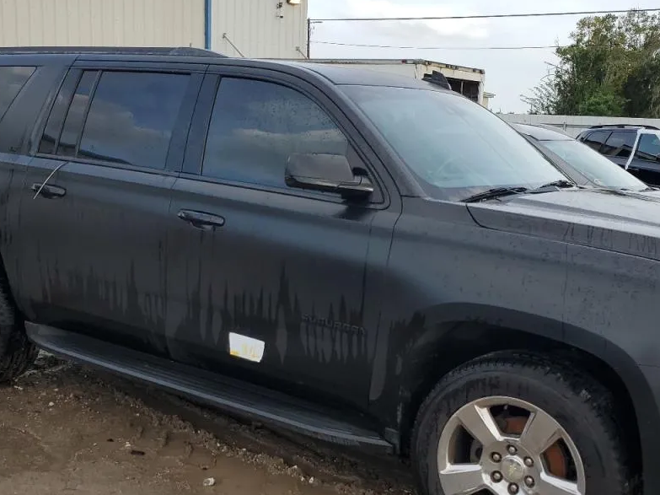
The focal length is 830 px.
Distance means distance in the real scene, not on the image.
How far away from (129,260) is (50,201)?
66cm

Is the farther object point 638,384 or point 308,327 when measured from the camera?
point 308,327

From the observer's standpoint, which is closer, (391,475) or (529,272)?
(529,272)

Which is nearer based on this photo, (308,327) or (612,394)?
(612,394)

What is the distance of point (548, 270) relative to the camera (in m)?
2.92

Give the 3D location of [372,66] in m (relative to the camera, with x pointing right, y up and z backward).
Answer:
(0.70, 2.92, -13.69)

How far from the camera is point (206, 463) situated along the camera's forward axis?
162 inches

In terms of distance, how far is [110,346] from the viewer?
14.4 ft

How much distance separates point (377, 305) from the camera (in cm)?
329

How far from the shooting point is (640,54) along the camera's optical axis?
43832mm

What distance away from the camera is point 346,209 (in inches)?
135

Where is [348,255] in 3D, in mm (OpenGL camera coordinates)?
(76, -35, -3373)

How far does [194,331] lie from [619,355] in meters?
1.97

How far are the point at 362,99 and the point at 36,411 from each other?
262 cm

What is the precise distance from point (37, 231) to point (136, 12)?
43.3ft

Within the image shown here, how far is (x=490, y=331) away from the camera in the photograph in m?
3.11

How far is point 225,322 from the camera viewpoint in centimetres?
376

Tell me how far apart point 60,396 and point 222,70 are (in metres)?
2.28

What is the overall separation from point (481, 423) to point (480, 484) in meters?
0.25

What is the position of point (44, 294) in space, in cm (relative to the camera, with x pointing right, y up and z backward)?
(-153, -26, -453)

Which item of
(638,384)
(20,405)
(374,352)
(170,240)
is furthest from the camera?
(20,405)

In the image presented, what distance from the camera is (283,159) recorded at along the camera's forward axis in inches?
147

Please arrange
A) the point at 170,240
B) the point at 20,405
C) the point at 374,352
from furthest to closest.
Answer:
the point at 20,405
the point at 170,240
the point at 374,352
